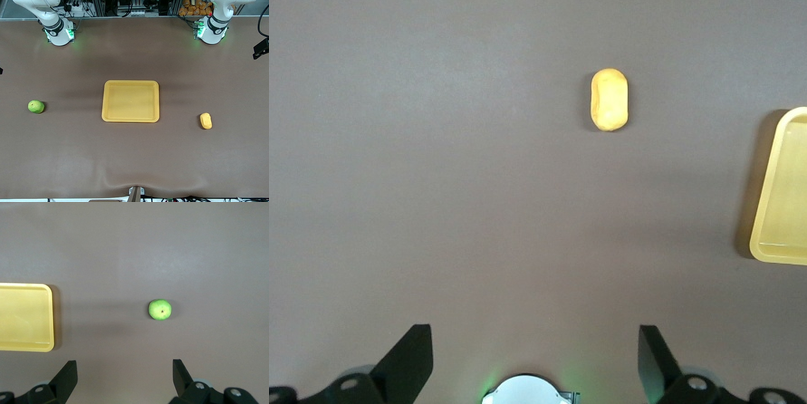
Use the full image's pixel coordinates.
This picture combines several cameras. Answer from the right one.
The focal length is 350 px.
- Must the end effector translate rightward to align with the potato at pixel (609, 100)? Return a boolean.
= true
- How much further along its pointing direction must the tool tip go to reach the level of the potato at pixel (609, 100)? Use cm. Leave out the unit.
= 37.2
